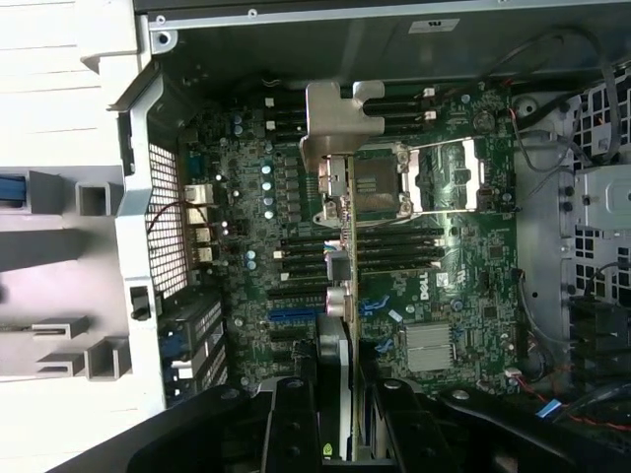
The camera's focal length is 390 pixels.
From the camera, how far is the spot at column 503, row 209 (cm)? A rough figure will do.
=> 37 cm
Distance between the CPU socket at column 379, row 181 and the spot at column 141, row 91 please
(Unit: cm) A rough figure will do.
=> 21 cm
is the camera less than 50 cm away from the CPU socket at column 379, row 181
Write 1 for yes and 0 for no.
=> 1
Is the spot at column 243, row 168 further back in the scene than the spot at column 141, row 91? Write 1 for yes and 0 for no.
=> 1
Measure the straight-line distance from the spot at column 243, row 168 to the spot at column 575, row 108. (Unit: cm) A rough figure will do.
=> 32 cm
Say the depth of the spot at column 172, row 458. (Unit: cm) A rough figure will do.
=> 8 cm
